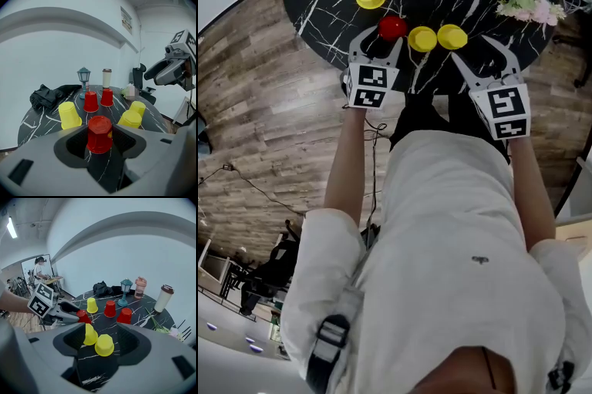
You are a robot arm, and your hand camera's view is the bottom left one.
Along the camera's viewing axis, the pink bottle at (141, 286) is 398 millimetres out.
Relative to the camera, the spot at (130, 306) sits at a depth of 383 millimetres.
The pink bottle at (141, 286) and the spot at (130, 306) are 188 millimetres apart.
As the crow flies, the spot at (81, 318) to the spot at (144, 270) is 672 millimetres.
